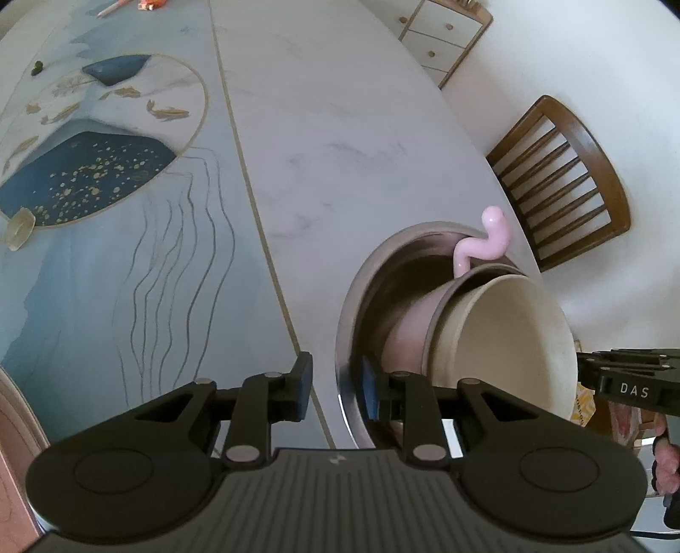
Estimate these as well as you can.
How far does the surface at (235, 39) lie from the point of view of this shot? 30.8 centimeters.
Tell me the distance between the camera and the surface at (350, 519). 4.2 centimeters.
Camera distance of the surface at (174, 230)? 20.5 centimeters.
